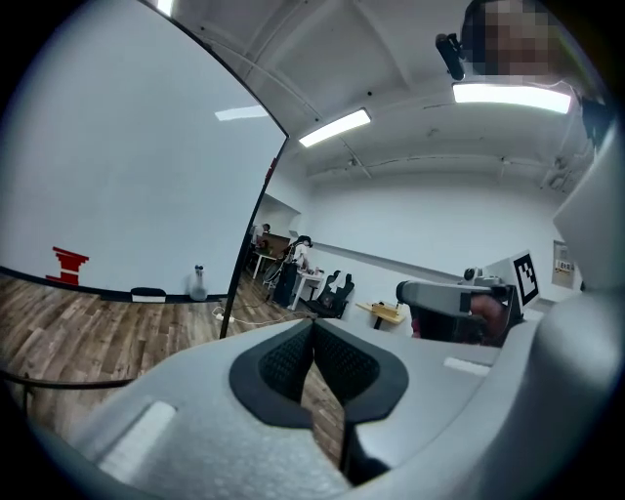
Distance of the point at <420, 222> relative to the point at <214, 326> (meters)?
3.31 m
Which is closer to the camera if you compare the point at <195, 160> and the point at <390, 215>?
the point at <195, 160>
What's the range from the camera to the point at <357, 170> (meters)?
2.90 m
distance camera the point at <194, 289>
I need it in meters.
0.47 m
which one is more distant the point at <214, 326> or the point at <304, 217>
the point at <304, 217>
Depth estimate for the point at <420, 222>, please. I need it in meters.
2.08 m
